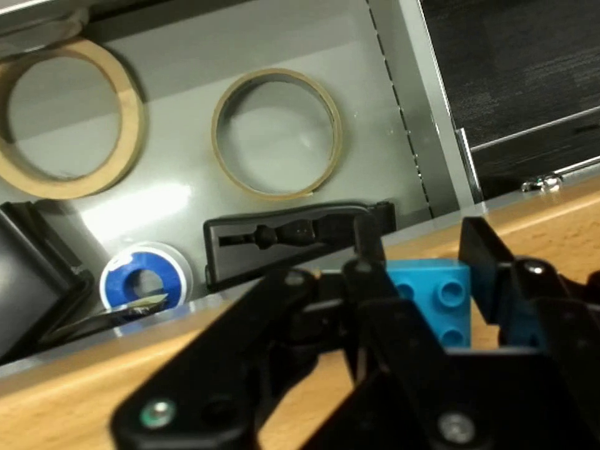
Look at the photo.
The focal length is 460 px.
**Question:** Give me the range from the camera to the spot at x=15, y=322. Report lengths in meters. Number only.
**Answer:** 0.282

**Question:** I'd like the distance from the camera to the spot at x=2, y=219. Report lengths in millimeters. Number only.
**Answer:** 283

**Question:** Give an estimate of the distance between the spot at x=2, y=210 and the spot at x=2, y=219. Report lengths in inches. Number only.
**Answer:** 0.2

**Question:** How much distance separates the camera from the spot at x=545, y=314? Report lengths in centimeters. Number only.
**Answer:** 9.4

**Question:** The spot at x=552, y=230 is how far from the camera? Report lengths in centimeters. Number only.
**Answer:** 18.3

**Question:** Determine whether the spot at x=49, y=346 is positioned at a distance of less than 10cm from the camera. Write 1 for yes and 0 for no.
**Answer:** 0

